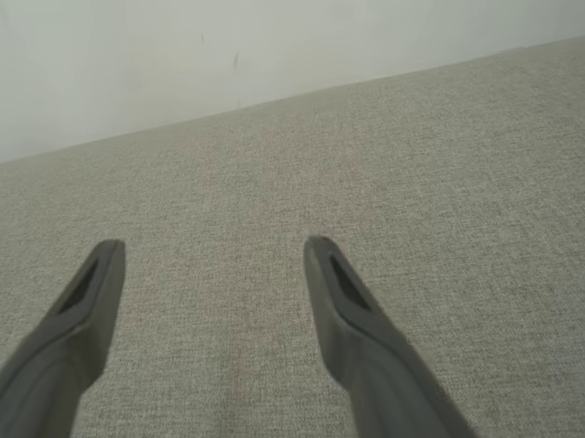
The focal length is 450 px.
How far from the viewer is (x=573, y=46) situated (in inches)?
14.86

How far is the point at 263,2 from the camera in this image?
0.50m

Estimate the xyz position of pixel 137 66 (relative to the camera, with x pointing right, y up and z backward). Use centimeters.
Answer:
(-18.9, 18.7, -53.8)

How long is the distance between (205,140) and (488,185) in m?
0.21

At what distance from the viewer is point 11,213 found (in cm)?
31.4

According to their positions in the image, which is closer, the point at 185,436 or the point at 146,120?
the point at 185,436

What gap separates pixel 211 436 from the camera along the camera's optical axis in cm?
15.9

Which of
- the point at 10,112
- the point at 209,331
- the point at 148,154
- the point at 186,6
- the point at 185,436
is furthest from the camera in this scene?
the point at 10,112

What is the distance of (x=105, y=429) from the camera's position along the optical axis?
0.547ft

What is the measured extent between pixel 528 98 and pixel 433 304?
18.6cm

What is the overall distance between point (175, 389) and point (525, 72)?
32.0 cm

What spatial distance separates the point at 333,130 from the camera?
1.049 ft

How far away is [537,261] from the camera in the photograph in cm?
19.7

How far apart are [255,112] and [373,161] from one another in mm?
152

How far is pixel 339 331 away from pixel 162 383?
0.401ft

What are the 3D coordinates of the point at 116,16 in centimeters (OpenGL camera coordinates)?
(-20.3, 23.5, -50.7)

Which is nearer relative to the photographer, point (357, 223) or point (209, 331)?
point (209, 331)

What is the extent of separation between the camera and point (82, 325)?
0.257ft

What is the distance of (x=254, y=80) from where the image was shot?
54.8 cm

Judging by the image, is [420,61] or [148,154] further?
[420,61]

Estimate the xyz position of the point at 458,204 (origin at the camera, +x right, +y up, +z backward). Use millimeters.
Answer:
(80, 7, -232)

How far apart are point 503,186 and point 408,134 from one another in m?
0.07

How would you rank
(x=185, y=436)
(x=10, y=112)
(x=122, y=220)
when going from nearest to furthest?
1. (x=185, y=436)
2. (x=122, y=220)
3. (x=10, y=112)
